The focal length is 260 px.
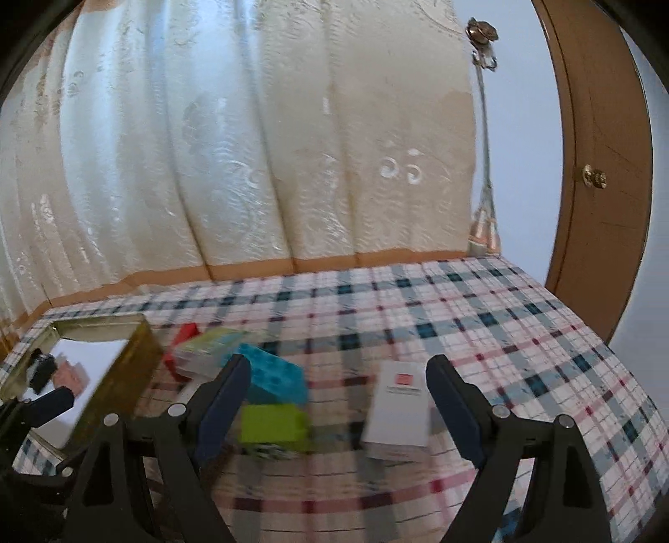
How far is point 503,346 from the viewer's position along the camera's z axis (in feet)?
0.737

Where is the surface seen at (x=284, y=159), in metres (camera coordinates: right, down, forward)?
(-0.074, -0.178, 0.321)

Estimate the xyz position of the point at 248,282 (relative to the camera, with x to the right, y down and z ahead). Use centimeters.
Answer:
(-14.0, -0.8, 39.2)

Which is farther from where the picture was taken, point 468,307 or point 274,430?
point 468,307

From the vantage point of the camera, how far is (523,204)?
0.421 metres

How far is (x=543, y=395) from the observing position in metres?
0.161

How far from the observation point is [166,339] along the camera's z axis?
276 mm

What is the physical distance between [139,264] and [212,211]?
8.24 inches

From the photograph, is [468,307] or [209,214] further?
[209,214]

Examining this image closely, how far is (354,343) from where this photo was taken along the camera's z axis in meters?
0.259

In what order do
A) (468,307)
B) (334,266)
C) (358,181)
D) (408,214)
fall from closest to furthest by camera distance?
(468,307)
(358,181)
(408,214)
(334,266)

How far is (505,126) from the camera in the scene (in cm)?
33.9

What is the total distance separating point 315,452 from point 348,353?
4.27 inches

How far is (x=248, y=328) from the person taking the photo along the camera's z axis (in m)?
0.293

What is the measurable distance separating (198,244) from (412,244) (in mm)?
347

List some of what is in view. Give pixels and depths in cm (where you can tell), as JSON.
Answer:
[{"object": "white box", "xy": [399, 407], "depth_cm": 15.8}, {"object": "plaid tablecloth", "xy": [480, 316], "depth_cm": 27.5}, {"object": "green brick", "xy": [274, 425], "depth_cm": 14.7}, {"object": "lace curtain", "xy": [250, 145]}, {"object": "wooden door", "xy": [603, 167]}]

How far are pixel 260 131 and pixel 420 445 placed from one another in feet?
1.251

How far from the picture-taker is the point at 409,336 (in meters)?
0.260
